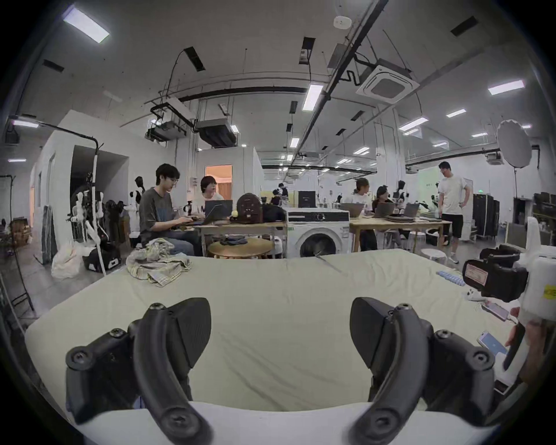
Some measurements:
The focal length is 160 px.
does the camera sit more than 110 centimeters from the surface at column 367, row 183 -> Yes
Distance of the surface at column 307, row 162 from the lens, in cm? -> That's 816 centimeters.
Camera-to-surface at column 408, row 266 range, in cm? -> The depth is 77 centimeters.
Depth reading at the surface at column 391, row 167, in cm? -> Approximately 539 centimeters.
